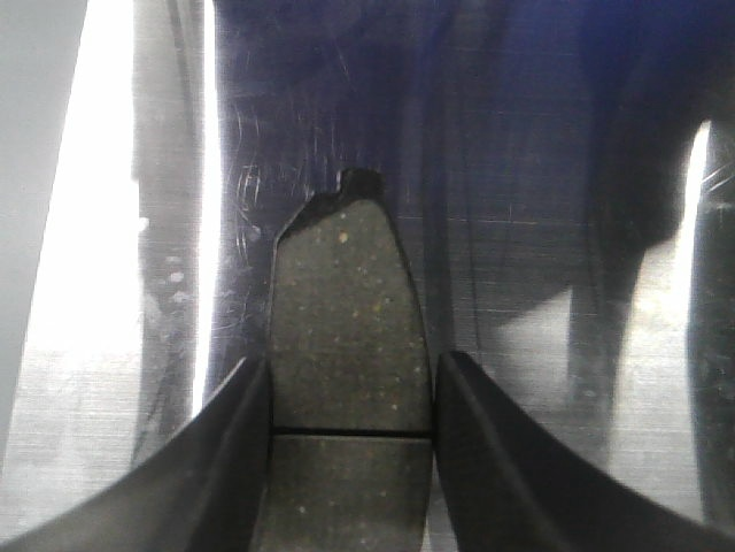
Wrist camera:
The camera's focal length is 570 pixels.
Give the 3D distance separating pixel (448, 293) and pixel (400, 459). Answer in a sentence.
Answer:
The distance from pixel (448, 293) to pixel (400, 459) is 14.9 cm.
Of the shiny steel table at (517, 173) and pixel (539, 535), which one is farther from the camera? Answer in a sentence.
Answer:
From the camera's viewpoint, the farther of pixel (539, 535) and the shiny steel table at (517, 173) is the shiny steel table at (517, 173).
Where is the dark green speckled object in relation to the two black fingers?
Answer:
Between the two fingers
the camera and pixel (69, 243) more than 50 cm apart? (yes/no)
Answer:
no
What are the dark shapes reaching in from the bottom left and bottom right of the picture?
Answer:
They are the two black fingers of the gripper.
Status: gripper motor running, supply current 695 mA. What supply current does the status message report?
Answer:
The status message reports a supply current of 695 mA.
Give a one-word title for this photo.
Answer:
Gripping
